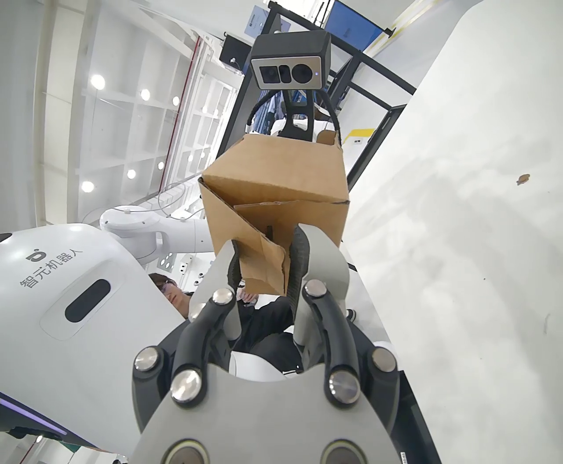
Q1. depth from camera for the point at (x=111, y=99)
No need to be exact.
A1. 3.0 m

Q2. Looking at this photo, what's the depth of the point at (x=191, y=20)? No need to be exact.
A2. 2.7 m

Q3. What is the direct line distance between the point at (x=304, y=164) and the point at (x=191, y=20)? No need to be exact.
A3. 4.1 m

